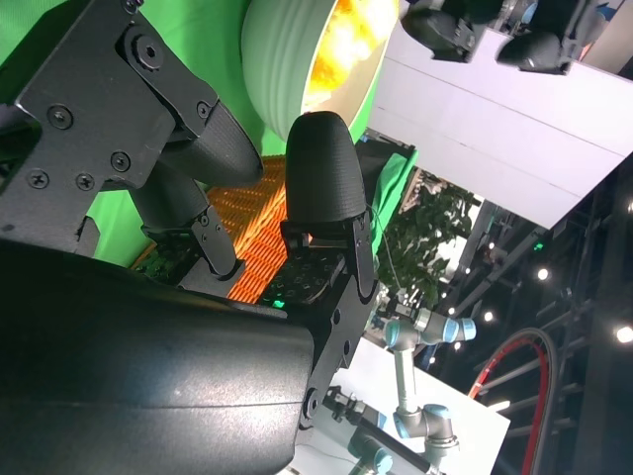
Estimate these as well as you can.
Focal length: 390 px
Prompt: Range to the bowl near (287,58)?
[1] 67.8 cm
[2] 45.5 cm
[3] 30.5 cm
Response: 3

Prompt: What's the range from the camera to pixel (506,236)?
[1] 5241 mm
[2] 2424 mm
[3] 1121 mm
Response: 1

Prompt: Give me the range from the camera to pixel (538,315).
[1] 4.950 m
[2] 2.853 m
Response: 1

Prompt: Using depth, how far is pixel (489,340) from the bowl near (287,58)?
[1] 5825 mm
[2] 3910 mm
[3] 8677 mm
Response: 1

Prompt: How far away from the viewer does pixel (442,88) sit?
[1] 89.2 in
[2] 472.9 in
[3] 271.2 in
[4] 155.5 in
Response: 1

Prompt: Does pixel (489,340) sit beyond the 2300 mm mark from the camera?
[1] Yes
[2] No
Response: 1

